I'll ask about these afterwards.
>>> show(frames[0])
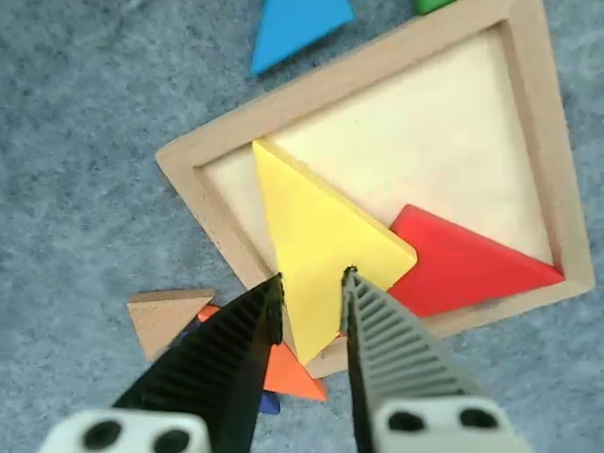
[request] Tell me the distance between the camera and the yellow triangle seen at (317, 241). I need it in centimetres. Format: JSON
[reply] {"value_cm": 14.2}
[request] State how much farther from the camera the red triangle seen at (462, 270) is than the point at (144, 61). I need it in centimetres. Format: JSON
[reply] {"value_cm": 2.7}
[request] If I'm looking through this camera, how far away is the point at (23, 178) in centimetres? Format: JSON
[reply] {"value_cm": 15.1}
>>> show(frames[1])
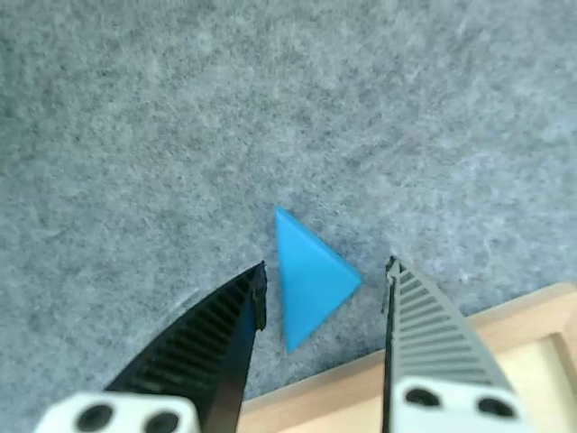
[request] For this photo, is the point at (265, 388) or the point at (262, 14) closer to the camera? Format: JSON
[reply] {"value": "point at (262, 14)"}
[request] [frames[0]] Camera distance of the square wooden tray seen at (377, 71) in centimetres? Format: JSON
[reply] {"value_cm": 12.5}
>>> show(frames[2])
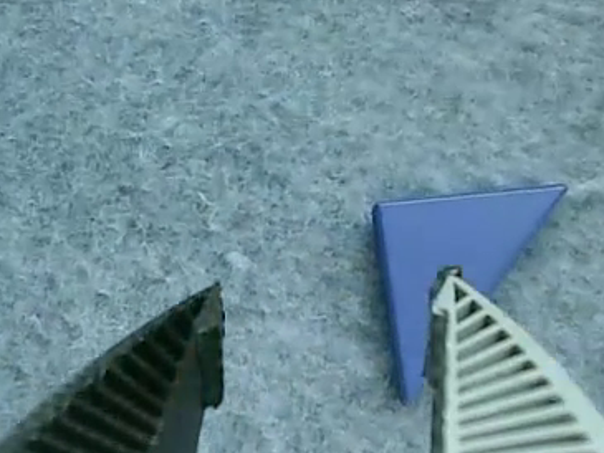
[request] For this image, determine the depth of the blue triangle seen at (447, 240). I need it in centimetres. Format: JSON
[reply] {"value_cm": 17.9}
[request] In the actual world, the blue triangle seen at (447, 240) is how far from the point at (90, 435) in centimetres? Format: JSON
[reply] {"value_cm": 10.9}
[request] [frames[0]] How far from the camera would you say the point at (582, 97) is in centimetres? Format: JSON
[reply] {"value_cm": 13.7}
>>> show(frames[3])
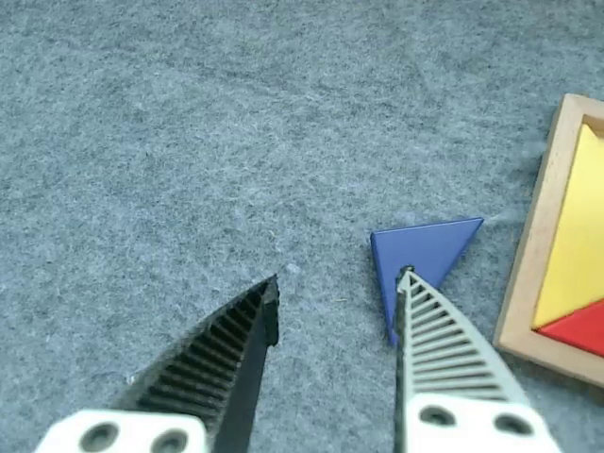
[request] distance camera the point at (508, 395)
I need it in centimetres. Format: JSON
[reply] {"value_cm": 7.5}
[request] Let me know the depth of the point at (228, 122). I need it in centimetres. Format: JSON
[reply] {"value_cm": 21.2}
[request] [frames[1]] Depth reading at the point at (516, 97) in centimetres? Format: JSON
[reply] {"value_cm": 11.6}
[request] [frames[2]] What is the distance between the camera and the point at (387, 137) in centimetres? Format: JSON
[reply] {"value_cm": 19.5}
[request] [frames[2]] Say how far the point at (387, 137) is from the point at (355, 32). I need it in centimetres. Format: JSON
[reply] {"value_cm": 3.2}
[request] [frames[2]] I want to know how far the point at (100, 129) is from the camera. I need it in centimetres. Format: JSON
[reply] {"value_cm": 19.6}
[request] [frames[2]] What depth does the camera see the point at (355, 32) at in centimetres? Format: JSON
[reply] {"value_cm": 20.2}
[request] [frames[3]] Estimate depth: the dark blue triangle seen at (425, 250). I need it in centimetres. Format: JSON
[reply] {"value_cm": 17.2}
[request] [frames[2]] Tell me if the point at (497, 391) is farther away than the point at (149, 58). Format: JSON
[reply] {"value": false}
